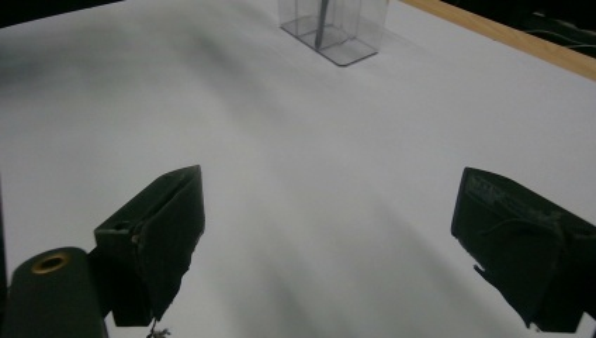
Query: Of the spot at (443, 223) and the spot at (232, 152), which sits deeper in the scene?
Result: The spot at (232, 152).
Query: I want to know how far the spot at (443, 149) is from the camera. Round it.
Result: 25 cm.
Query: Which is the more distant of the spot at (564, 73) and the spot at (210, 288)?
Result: The spot at (564, 73).
